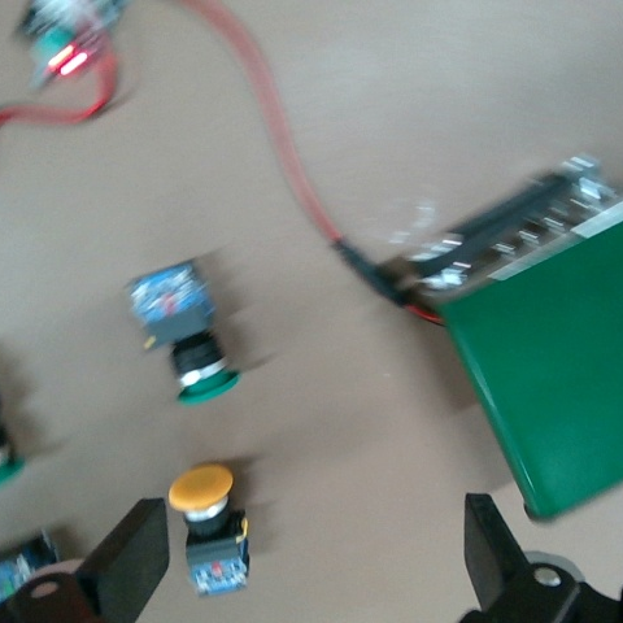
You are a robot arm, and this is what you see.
Prompt: Would a sideways shift to the camera's right take the gripper toward or away from the dark green conveyor belt at (619, 351)?
Options: away from | toward
Response: toward

Prompt: Which way should the small lit circuit board at (68, 52) slide to reach the nearer side edge of the photo, right or left?
Options: right | left
Response: left

Prompt: Answer true or false: the yellow-capped button at (205, 526) is to the left of the dark green conveyor belt at (619, 351).
Options: true | false
Response: true

